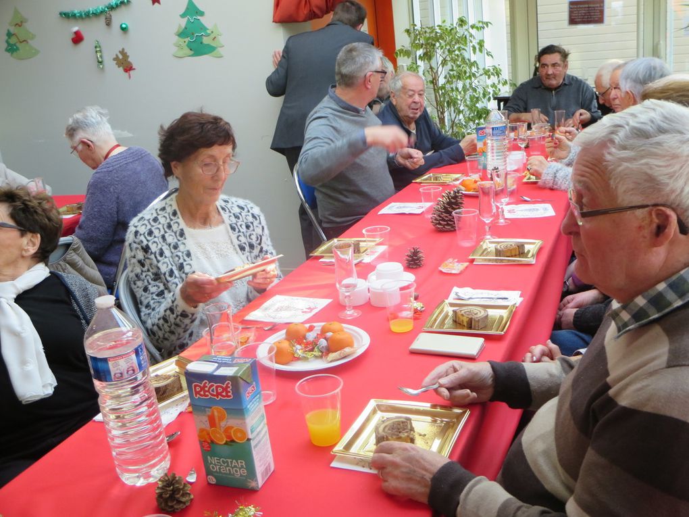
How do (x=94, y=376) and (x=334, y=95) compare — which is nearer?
(x=94, y=376)

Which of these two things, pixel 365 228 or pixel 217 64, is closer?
pixel 365 228

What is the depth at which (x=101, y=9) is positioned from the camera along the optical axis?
5.08 meters

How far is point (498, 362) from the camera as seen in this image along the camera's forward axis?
57.4 inches

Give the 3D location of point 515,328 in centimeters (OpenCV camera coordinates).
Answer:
(47, 19, 169)

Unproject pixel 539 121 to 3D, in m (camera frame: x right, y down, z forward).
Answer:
(1.48, -1.03, 4.62)

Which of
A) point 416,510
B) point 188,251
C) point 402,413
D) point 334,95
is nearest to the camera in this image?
point 416,510

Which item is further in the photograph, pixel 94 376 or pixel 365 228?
pixel 365 228

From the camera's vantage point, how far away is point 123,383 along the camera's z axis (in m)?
1.15

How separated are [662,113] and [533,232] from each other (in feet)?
5.10

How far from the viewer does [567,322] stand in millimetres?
2430

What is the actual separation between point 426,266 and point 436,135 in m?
2.62

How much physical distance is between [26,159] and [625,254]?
20.0ft

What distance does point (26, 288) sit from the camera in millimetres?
1877

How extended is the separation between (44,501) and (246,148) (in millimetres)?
4113

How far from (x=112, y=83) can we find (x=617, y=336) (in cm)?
519

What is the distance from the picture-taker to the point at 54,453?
1.29 m

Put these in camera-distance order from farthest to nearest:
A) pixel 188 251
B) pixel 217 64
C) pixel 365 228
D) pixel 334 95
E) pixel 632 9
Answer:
pixel 632 9
pixel 217 64
pixel 334 95
pixel 365 228
pixel 188 251

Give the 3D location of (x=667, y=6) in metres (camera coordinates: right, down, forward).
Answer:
(3.35, -2.61, 6.33)

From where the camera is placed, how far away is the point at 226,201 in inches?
97.3

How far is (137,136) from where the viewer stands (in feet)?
17.6

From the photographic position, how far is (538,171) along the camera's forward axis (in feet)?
11.2

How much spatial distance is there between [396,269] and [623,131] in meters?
1.05
